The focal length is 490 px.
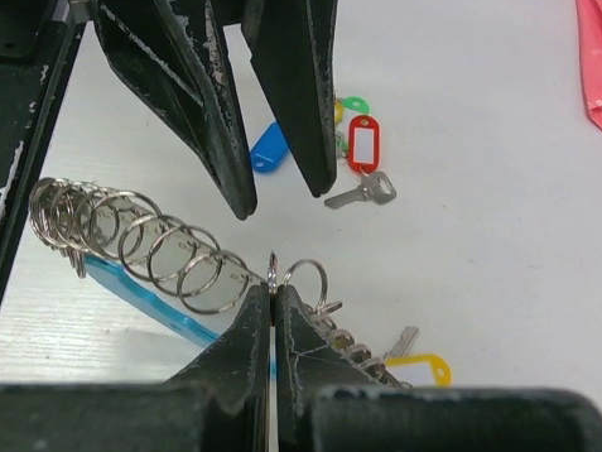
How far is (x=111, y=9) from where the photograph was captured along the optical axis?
0.151 meters

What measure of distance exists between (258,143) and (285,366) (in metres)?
0.266

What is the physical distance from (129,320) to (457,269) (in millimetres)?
205

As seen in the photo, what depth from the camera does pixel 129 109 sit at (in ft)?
1.113

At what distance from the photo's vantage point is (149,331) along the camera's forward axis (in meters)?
0.266

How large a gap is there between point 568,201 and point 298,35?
302 millimetres

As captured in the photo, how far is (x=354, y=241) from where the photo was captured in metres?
0.319

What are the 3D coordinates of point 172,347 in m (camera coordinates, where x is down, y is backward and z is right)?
(0.066, -0.264, -0.070)

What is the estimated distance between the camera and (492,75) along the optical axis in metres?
0.429

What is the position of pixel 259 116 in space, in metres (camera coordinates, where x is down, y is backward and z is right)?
(-0.079, -0.357, -0.030)

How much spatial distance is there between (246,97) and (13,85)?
0.160 metres

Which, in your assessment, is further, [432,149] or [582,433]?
[432,149]

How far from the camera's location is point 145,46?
15.1cm

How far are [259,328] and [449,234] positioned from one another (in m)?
0.256

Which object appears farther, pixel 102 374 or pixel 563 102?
pixel 563 102

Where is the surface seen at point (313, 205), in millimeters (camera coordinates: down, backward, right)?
(-14, -328, 8)

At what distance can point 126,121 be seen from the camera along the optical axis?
0.333m

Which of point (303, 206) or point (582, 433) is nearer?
point (582, 433)

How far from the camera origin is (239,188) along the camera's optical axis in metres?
0.147

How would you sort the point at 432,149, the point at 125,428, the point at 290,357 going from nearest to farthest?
1. the point at 125,428
2. the point at 290,357
3. the point at 432,149

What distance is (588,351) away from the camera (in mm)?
311

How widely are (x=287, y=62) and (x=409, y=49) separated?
0.301 m

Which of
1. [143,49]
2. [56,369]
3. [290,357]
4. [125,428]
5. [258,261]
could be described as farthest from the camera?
[258,261]
